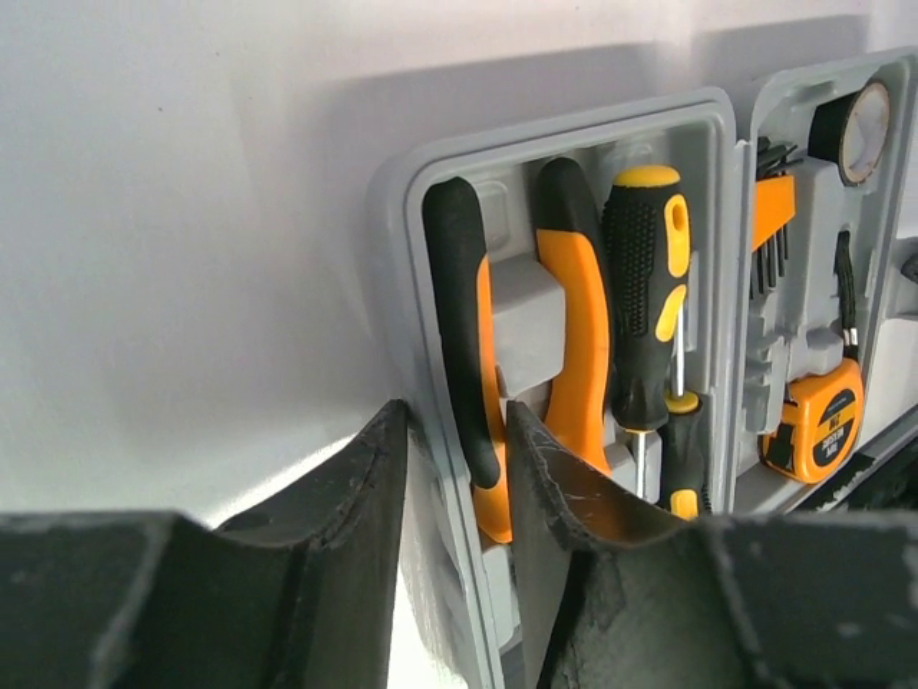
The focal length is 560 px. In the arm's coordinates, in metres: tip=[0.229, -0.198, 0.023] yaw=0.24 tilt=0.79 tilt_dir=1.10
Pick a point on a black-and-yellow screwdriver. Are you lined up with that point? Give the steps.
Black-and-yellow screwdriver: pixel (646, 216)
Where the gripper would land, going straight down: (454, 415)
Gap right in the image: about 0.057 m
Gap up in the image: about 0.050 m
Image right, in the arm's axes = (cos(yaw), sin(yaw)) = (cos(0.24), sin(0.24)) = (0.971, 0.238)
Image up, in the arm's axes = (-sin(yaw), cos(yaw)) = (-0.238, 0.971)
Move = gap right * image right + gap up * image up = 0.057 * (0.971, 0.238) + 0.050 * (-0.238, 0.971) = (0.043, 0.062) m
Target = tip + move = (0.229, -0.198) + (0.043, 0.062) = (0.272, -0.136) m
Distance to move = sqrt(0.043^2 + 0.062^2) = 0.075 m
Lined up (within 0.02 m)? 0.075 >= 0.02, so no
